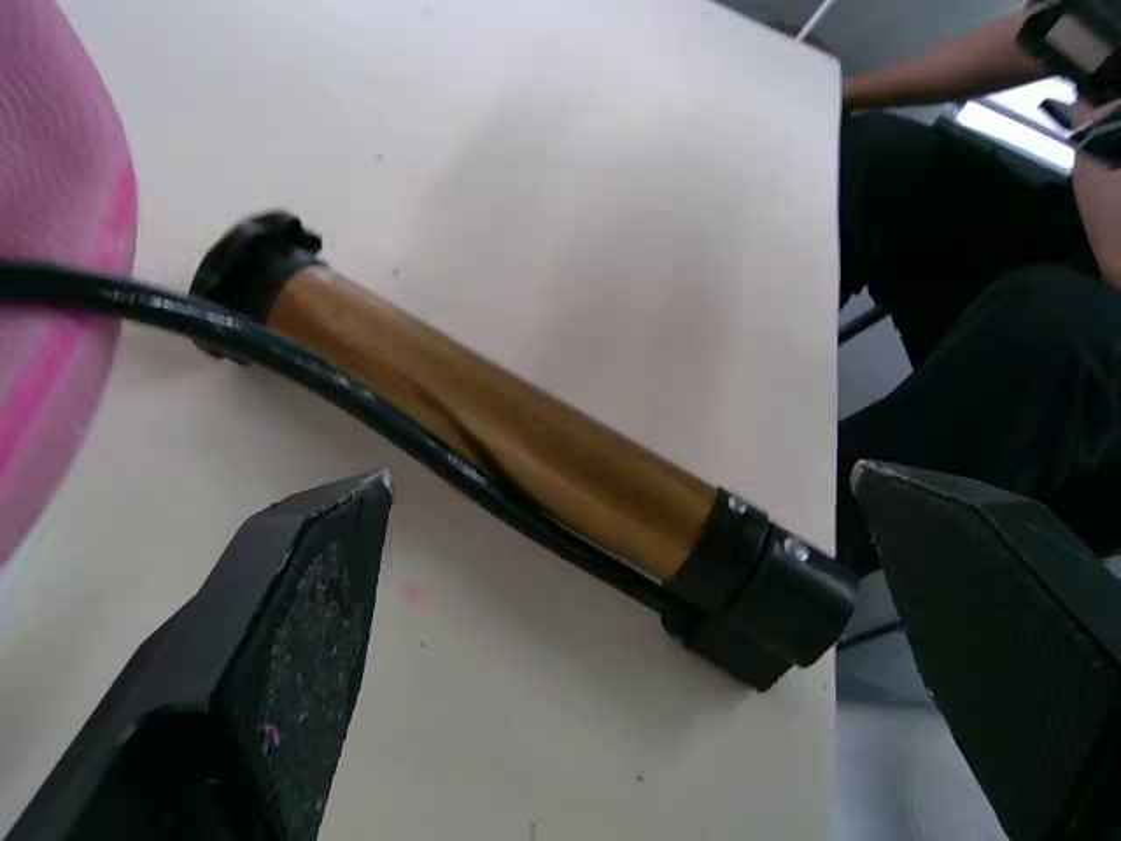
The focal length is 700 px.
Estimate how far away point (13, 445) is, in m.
0.107
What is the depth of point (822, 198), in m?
0.392
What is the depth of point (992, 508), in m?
0.075
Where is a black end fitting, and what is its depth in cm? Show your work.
Location: (764, 603)
Edges: (689, 557), (831, 644)
Span in pixels = √((831 − 689)² + (644 − 557)²) = 167 px
Real span ≈ 4.2 cm
Depth = focal length × real span / span in pixels = 700 × 4.2 / 167 = 17.6 cm
